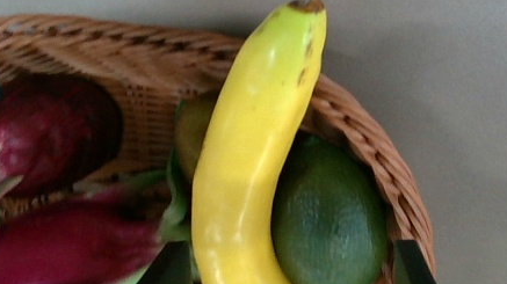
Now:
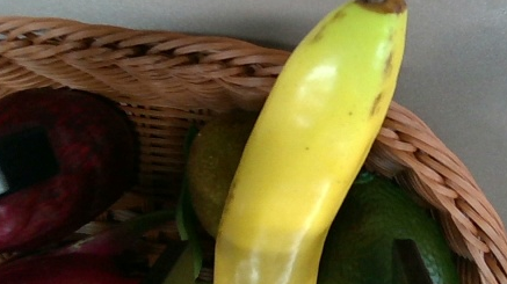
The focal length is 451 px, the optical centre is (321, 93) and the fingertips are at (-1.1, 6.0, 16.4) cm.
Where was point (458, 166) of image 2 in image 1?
[378, 129]
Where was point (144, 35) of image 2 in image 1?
[141, 29]
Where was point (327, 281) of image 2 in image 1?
[283, 217]
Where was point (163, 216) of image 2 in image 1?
[156, 176]
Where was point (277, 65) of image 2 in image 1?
[236, 51]
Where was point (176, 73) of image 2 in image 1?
[166, 58]
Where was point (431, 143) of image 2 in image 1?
[357, 111]
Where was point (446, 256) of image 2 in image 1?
[373, 201]
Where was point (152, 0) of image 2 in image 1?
[149, 0]
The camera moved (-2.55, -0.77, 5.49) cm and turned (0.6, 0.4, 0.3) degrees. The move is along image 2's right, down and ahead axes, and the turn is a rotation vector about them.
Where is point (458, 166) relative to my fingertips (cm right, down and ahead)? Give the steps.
In image 1: (378, 129)
Lens distortion: small
With the camera's turn undone = (378, 129) rotated by (-0.6, -0.4, -0.3) degrees = (375, 133)
Disparity in x = 375 − 458 = -83 px
Pixels from centre = 375 − 321 = 54 px
Depth = (focal length × move right − pixels from centre × move ahead) ÷ disparity = (451 × (-2.55) − 54 × 5.49) ÷ (-83) = (-1150.05 − 296.46) ÷ (-83) = -1446.51 ÷ (-83) = 17.4 cm
Right of the camera = (x − centre x) × depth ÷ focal length = (458 − 321) × 17.4 ÷ 451 = 5.3 cm
Down from the camera = (y − centre y) × depth ÷ focal length = (166 − 93) × 17.4 ÷ 451 = 2.8 cm
From the fingertips = (right, down, depth) − fingertips = (5.3, 2.8, 17.4) − (-1.1, 6.0, 16.4) = (6.4, -3.2, 1.0) cm
If I closed now, would that point be between the fingertips? no
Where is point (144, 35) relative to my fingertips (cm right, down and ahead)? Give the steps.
In image 1: (141, 29)
Lens distortion: small
With the camera's turn undone = (141, 29) rotated by (-0.6, -0.4, -0.3) degrees = (137, 35)
Disparity in x = 137 − 144 = -7 px, too small to triangulate
Depth ≈ 18.5 cm
Right of the camera = (x − centre x) × depth ÷ focal length = (144 − 321) × 18.5 ÷ 451 = -7.3 cm
Down from the camera = (y − centre y) × depth ÷ focal length = (35 − 93) × 18.5 ÷ 451 = -2.4 cm
From the fingertips = (right, down, depth) − fingertips = (-7.3, -2.4, 18.5) − (-1.1, 6.0, 16.4) = (-6.2, -8.4, 2.1) cm
If I closed now, would that point be between the fingertips? no
